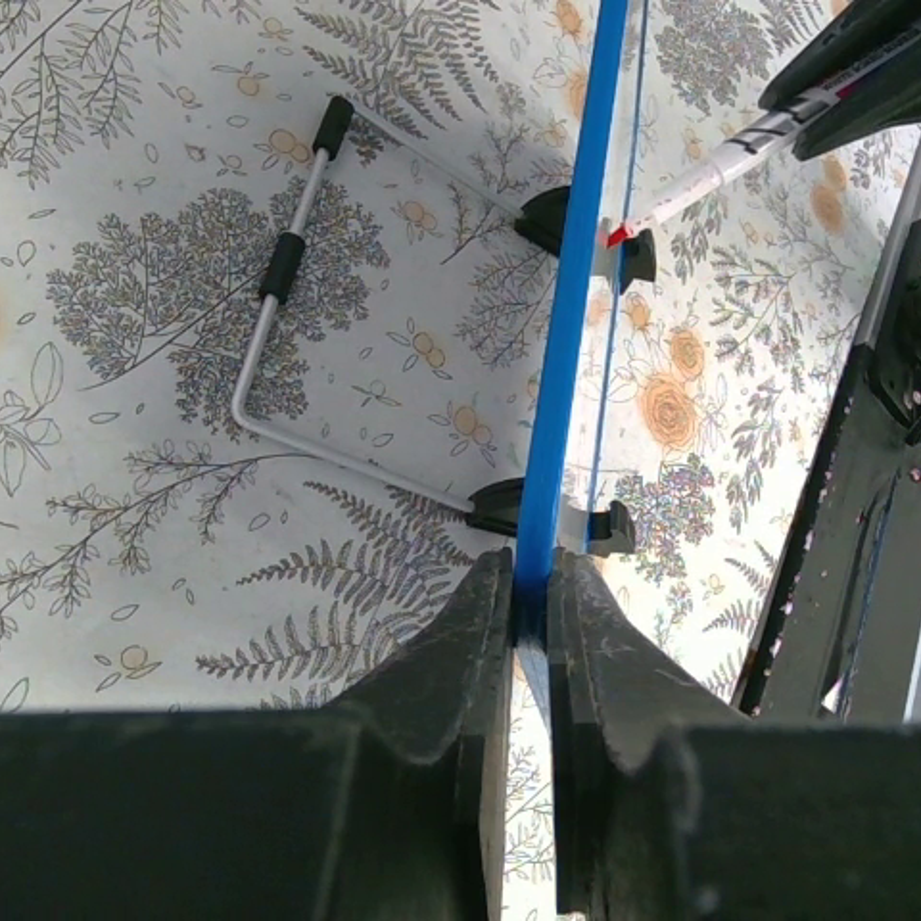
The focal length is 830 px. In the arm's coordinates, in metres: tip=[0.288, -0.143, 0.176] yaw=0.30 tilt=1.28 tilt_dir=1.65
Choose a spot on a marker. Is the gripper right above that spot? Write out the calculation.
Marker: pixel (766, 135)
Going straight down, the gripper lands at: (249, 655)
Error right in the picture ≈ 0.065 m
Error up in the picture ≈ 0.124 m
Picture right, in the arm's axes = (cos(yaw), sin(yaw)) = (cos(0.30), sin(0.30)) = (0.955, 0.296)
Picture up, in the arm's axes = (-sin(yaw), cos(yaw)) = (-0.296, 0.955)
Move = error right × picture right + error up × picture up = 0.065 × (0.955, 0.296) + 0.124 × (-0.296, 0.955) = (0.025, 0.138) m
Target = tip + move = (0.288, -0.143) + (0.025, 0.138) = (0.313, -0.005) m
Length of the move = √(0.025² + 0.138²) = 0.140 m
Lined up (within 0.02 m)? 0.140 ≥ 0.02, so no
